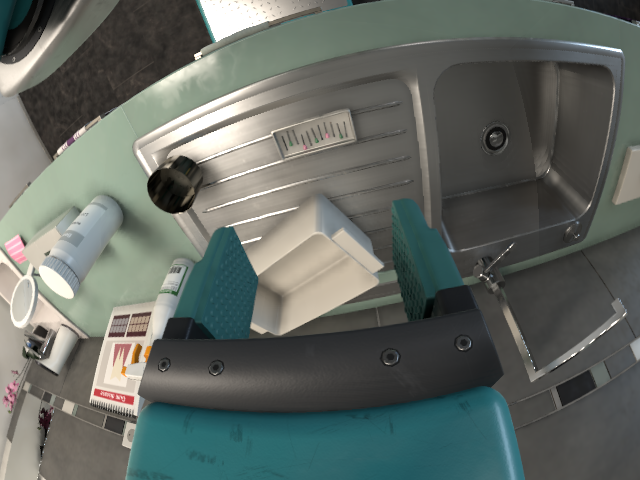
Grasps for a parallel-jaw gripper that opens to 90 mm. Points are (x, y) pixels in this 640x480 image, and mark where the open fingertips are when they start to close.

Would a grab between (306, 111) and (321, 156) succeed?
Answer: Yes

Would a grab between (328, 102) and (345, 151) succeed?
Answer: Yes

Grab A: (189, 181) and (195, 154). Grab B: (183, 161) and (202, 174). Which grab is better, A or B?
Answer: A

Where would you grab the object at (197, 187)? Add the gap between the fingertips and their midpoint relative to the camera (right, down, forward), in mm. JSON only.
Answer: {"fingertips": [[165, 151], [207, 185]], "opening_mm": 89, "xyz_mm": [-209, -112, 393]}

